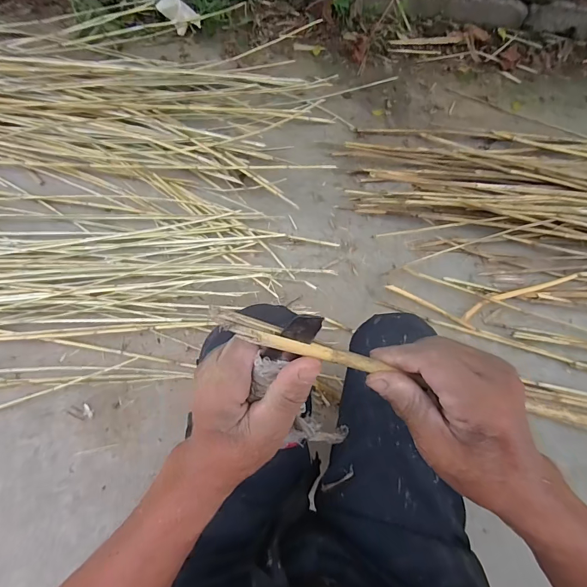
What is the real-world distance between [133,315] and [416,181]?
0.766 metres

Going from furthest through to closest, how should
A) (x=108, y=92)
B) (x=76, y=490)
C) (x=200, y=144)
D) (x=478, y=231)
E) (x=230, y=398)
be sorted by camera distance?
1. (x=108, y=92)
2. (x=200, y=144)
3. (x=478, y=231)
4. (x=76, y=490)
5. (x=230, y=398)

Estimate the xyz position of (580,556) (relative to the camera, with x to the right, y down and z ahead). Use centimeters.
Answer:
(17.8, 16.1, 23.4)

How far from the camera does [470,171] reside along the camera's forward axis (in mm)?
993

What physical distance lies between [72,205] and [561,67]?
1.633 metres

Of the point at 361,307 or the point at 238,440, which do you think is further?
the point at 361,307

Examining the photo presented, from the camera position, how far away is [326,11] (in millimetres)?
1213

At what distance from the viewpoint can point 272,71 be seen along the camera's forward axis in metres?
1.186

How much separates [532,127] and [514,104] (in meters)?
0.098

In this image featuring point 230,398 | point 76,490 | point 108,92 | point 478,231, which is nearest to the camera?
point 230,398

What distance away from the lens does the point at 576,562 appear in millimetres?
235

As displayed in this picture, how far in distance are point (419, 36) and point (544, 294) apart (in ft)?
3.293

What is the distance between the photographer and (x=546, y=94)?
114.3 centimetres

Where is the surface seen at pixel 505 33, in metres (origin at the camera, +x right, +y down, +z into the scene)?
(0.753, -0.926, 1.206)

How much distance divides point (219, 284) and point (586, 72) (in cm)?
144.9

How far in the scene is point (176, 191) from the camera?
1017 mm

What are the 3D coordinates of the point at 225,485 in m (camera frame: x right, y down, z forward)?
(-0.044, 0.125, 0.255)

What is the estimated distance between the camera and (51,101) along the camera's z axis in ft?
3.648

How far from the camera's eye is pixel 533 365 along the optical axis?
872 mm

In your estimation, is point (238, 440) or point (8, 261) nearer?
point (238, 440)

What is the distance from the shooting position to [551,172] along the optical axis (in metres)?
0.929

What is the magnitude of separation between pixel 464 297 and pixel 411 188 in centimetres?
32.4

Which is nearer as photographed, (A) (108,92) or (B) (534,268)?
(B) (534,268)
